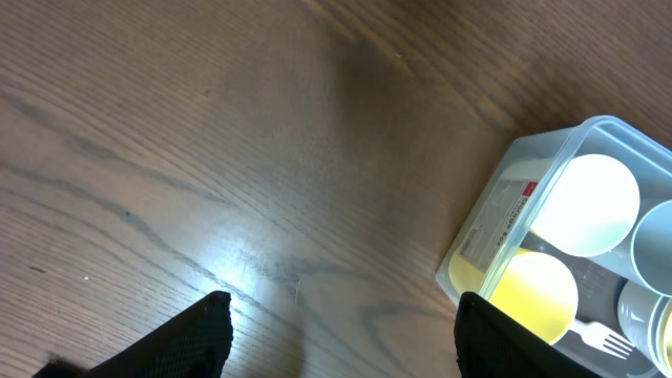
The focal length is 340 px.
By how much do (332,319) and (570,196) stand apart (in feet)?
0.742

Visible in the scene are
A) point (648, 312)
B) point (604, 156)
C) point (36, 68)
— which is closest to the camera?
point (604, 156)

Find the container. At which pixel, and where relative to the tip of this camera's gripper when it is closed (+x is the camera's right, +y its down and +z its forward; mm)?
[496,229], offset (124, -2, 170)

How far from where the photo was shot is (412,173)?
1.047 ft

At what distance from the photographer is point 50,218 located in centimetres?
29.2

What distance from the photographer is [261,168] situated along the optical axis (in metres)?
0.305

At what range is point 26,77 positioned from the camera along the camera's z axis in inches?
10.95

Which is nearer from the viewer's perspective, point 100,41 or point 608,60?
point 100,41

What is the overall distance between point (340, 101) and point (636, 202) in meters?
0.240

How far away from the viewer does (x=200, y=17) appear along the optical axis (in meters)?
0.287

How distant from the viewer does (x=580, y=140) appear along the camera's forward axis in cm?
23.1

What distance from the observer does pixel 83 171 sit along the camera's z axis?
0.290 meters

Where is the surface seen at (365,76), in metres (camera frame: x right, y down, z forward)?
(0.024, -0.102, 0.306)

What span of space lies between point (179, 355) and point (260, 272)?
25.5cm

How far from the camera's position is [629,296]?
1.088 ft

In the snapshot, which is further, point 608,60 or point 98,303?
point 608,60

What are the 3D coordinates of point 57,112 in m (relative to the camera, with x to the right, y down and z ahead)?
(-0.236, -0.064, 0.283)

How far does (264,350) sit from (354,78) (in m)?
0.267
